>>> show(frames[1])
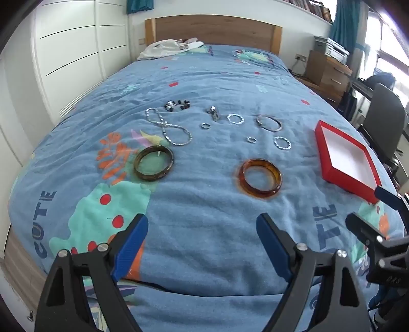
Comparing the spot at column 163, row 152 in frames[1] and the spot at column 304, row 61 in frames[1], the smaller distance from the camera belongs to the spot at column 163, row 152 in frames[1].
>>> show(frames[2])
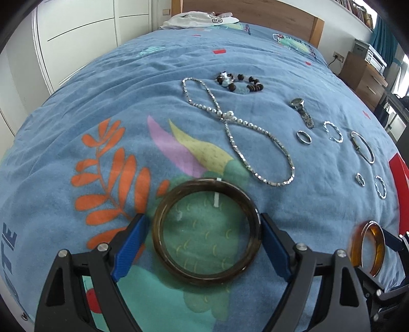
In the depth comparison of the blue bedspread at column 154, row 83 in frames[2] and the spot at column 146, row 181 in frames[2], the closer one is the spot at column 146, row 181 in frames[2].
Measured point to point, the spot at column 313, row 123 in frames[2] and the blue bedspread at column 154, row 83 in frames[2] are 22.9 cm apart.
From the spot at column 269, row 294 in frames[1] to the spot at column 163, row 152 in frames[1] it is 28.6 cm.
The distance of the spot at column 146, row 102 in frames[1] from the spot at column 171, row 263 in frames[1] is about 41.6 cm.
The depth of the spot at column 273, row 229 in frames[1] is 8.8 cm.
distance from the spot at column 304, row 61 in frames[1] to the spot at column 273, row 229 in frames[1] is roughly 230.7 cm
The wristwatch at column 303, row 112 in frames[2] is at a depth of 17.6 cm.
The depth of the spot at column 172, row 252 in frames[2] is 9.0 cm.
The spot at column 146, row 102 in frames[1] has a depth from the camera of 40.7 cm.
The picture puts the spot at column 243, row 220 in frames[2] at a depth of 10.2 cm.
